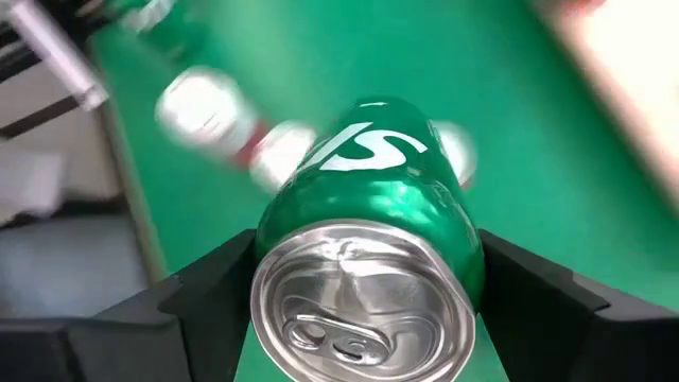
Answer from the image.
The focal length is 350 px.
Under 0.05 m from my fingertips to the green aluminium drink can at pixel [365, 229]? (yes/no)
yes
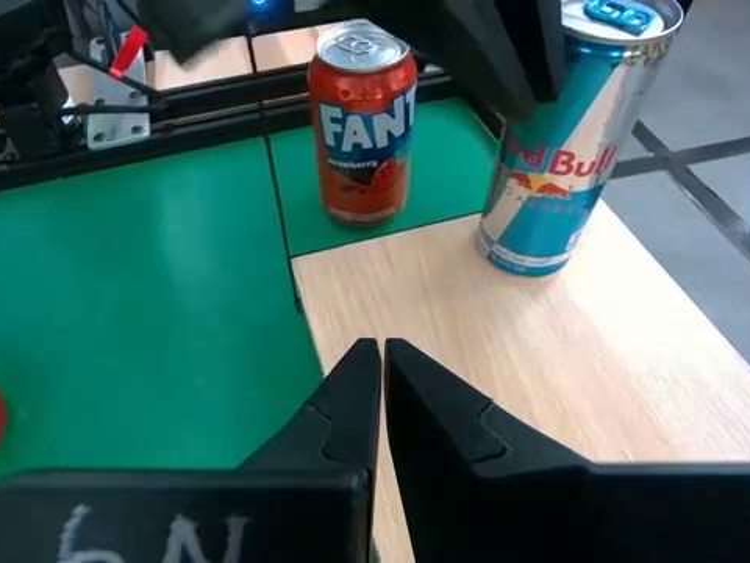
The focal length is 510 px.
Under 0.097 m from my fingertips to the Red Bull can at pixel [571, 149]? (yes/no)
no
